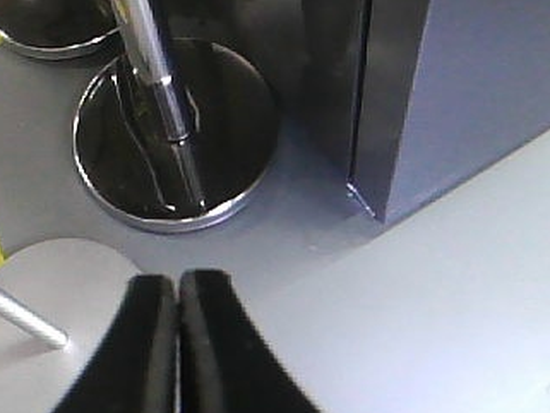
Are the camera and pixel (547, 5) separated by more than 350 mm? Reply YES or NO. YES.
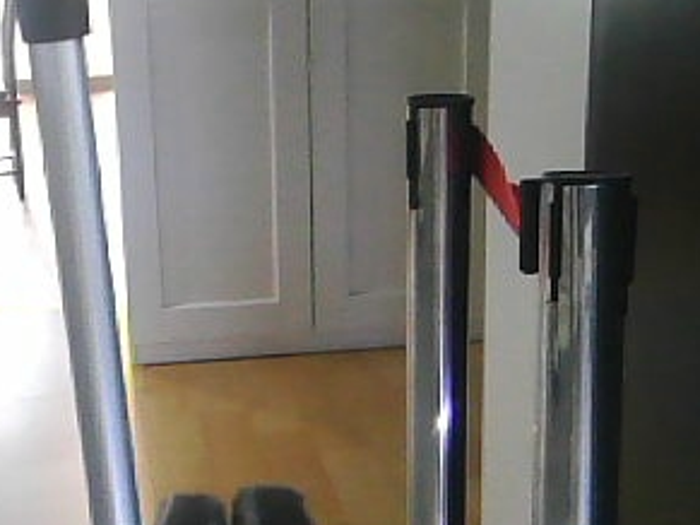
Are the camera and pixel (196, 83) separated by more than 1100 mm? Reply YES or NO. YES.
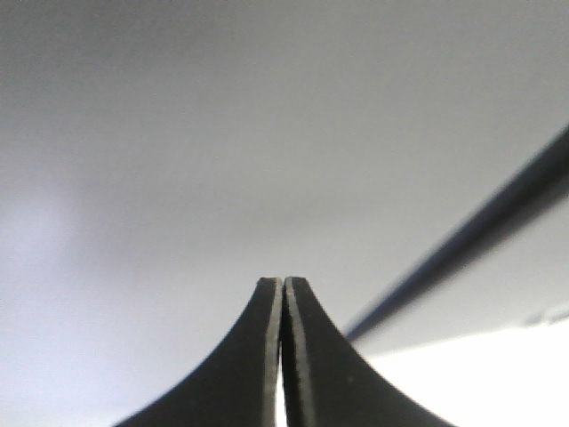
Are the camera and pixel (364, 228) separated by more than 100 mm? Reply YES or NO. YES.
